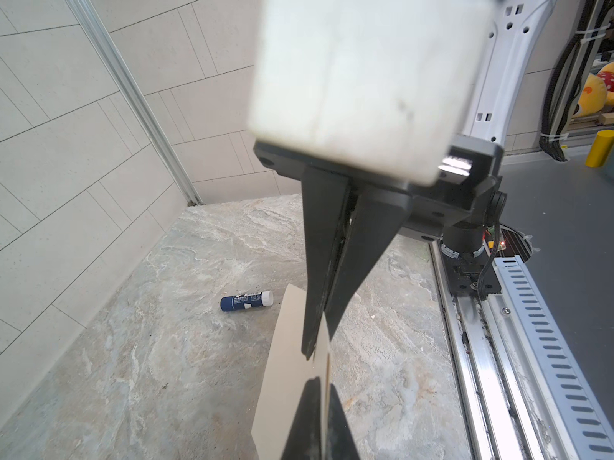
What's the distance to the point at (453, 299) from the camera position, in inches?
roughly 15.9 inches

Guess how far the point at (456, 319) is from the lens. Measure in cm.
roughly 37.5 centimeters

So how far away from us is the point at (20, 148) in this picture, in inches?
roughly 20.6 inches

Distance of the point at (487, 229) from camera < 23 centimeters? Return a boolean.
false

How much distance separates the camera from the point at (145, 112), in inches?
roughly 29.8 inches

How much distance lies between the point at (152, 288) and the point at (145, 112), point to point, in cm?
roughly 46.9 centimeters

